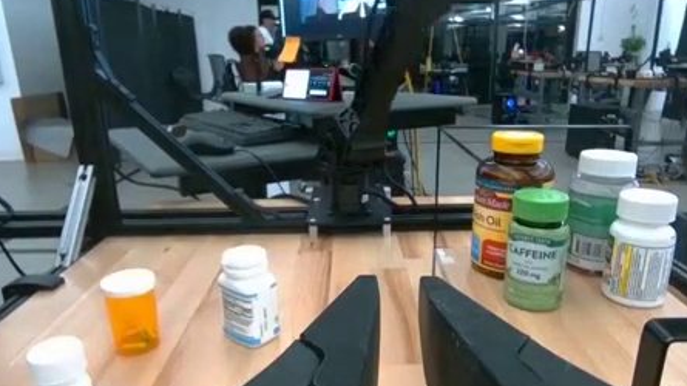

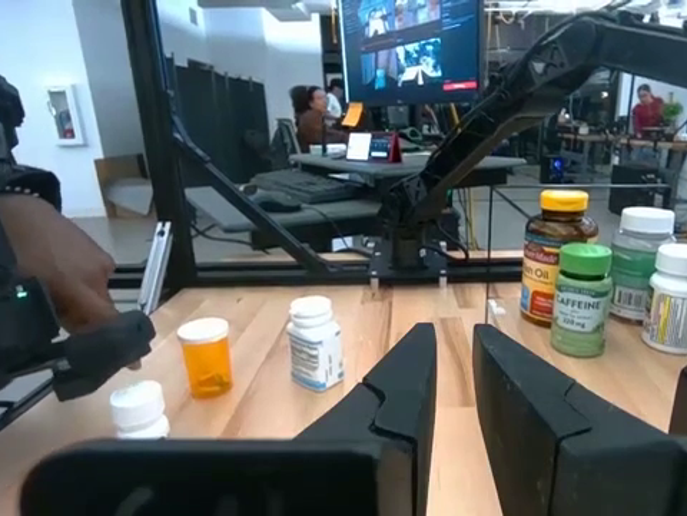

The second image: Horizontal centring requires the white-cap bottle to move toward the right.
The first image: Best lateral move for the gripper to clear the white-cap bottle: left.
